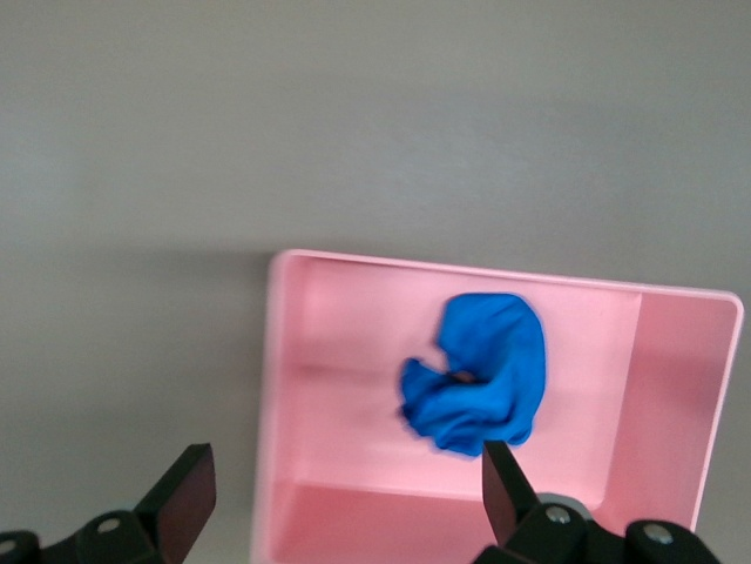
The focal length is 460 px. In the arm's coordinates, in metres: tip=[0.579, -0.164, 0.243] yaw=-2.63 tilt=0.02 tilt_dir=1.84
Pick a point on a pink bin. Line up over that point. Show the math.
Pink bin: pixel (353, 490)
Going straight down, the gripper lands at: (364, 314)
Gap right in the picture ≈ -0.014 m
Gap up in the picture ≈ -0.168 m
Picture right, in the arm's axes = (cos(yaw), sin(yaw)) = (cos(-2.63), sin(-2.63)) = (-0.872, -0.490)
Picture up, in the arm's axes = (-sin(yaw), cos(yaw)) = (0.490, -0.872)
Move = gap right × picture right + gap up × picture up = -0.014 × (-0.872, -0.490) + (-0.168) × (0.490, -0.872) = (-0.070, 0.153) m
New position = tip + move = (0.579, -0.164) + (-0.070, 0.153) = (0.509, -0.011) m
Distance to move = √((-0.070)² + 0.153²) = 0.168 m
Lined up before moving (within 0.02 m)? 0.168 ≥ 0.02, so no
